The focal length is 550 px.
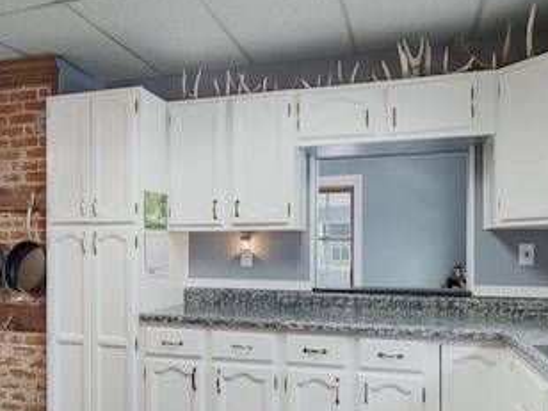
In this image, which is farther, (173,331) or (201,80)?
(201,80)

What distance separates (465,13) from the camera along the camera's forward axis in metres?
2.92

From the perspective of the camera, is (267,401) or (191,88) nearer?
(267,401)

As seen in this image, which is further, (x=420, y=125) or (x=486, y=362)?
(x=420, y=125)

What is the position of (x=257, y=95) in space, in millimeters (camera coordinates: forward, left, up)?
(3164, 107, 604)

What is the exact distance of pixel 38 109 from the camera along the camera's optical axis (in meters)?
3.43

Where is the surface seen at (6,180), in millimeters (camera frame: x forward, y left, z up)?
(3469, 1751, 159)

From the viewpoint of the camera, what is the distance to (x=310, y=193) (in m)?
3.33

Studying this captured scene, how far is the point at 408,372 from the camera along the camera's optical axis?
8.37 feet

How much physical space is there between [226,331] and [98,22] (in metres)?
1.74

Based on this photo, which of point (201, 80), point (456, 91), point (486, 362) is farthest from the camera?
point (201, 80)

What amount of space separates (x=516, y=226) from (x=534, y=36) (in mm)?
1072

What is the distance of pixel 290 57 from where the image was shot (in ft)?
11.3

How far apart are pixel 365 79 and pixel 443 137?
68 cm

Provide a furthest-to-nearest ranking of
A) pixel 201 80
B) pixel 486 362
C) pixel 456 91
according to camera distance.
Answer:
pixel 201 80, pixel 456 91, pixel 486 362

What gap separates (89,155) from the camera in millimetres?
3103

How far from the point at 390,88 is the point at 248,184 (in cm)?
90

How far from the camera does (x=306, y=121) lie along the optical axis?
3.08 m

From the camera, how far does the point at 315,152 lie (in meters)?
3.24

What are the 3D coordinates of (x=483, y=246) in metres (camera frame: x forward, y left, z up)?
(3.12, -1.14, -0.24)

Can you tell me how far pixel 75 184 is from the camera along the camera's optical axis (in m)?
3.12

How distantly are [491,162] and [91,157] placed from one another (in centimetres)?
216

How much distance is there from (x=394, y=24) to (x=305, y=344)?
1703 millimetres
